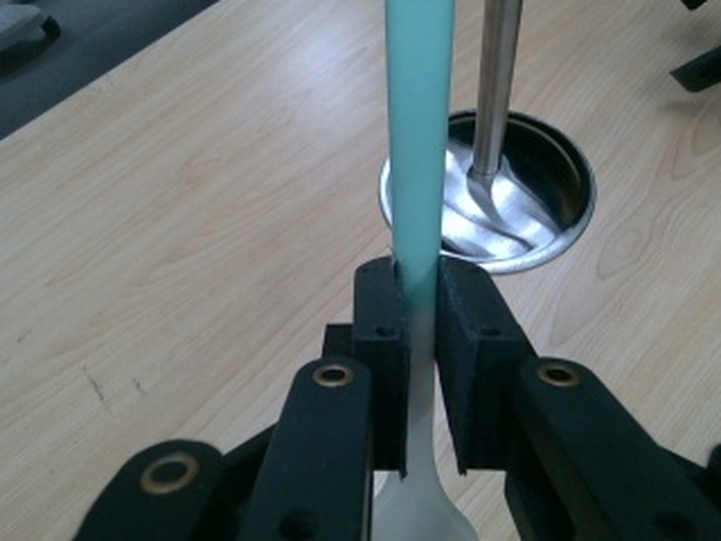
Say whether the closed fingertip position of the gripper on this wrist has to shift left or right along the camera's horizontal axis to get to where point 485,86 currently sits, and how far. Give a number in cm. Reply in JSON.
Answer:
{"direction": "right", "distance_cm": 5.9}

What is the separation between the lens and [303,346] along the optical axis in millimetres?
302

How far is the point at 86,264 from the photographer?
358mm

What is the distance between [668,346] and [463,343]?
24.6 centimetres

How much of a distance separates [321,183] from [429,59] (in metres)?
0.294

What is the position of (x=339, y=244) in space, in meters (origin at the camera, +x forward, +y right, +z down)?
(0.336, -0.015, -0.018)

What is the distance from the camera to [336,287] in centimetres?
31.9

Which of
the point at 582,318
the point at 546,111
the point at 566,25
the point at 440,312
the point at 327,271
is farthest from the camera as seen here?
the point at 566,25

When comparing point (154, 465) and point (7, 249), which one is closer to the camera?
point (154, 465)

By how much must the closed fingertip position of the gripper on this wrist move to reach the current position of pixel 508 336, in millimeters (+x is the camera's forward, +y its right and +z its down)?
(-37, 12, 3)

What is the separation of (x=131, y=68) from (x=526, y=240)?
40.2 centimetres

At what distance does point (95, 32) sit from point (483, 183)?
5.745ft

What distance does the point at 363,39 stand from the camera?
1.460 feet

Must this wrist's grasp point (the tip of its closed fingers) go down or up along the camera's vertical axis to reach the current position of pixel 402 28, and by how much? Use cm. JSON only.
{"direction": "up", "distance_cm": 4.4}

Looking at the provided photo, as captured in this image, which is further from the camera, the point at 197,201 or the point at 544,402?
the point at 197,201

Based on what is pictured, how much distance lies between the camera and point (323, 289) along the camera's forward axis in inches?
12.60

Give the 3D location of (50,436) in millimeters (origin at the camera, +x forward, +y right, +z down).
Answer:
(296, -187, 100)

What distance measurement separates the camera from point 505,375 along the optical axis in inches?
3.02

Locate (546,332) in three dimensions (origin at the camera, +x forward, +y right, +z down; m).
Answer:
(0.284, 0.109, 0.036)

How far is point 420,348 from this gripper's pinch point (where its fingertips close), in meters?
0.011

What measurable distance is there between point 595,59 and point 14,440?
0.497 metres

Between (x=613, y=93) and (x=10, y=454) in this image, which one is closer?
(x=10, y=454)

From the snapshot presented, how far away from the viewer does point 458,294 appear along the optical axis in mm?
90

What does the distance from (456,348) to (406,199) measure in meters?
0.029

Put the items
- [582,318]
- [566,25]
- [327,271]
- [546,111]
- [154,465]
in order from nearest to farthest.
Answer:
1. [154,465]
2. [582,318]
3. [327,271]
4. [546,111]
5. [566,25]

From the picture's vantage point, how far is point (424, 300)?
0.105 meters

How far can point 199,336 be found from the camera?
0.316m
